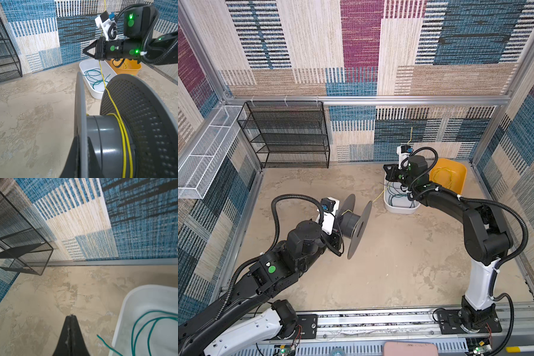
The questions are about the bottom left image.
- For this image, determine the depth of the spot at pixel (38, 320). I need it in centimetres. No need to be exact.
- around 33 centimetres
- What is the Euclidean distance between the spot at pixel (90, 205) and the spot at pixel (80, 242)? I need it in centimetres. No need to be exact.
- around 13 centimetres
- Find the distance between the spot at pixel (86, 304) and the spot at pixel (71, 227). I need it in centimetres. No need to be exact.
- around 24 centimetres
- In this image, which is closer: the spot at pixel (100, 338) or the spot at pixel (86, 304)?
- the spot at pixel (100, 338)
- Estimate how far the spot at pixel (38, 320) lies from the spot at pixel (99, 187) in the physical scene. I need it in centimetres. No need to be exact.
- around 41 centimetres
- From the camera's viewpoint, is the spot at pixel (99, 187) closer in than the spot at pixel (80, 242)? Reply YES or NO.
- YES
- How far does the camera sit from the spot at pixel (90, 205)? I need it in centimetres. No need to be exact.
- around 26 centimetres
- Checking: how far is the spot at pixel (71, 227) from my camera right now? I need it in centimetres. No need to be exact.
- around 33 centimetres
